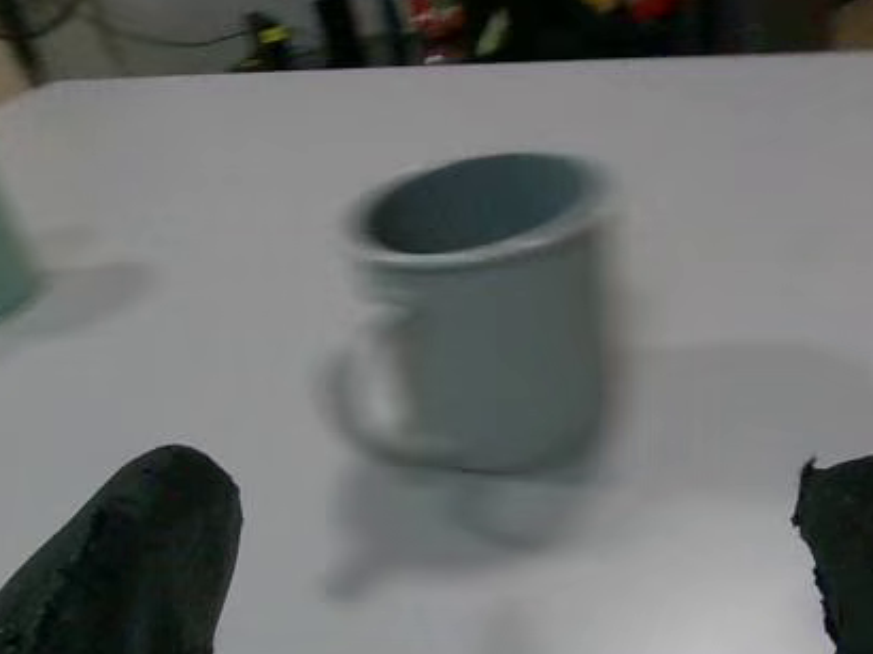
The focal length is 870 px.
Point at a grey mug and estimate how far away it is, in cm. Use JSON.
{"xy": [484, 305], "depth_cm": 24.0}
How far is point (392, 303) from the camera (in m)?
0.245
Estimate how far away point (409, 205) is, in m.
0.285
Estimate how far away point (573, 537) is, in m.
0.254
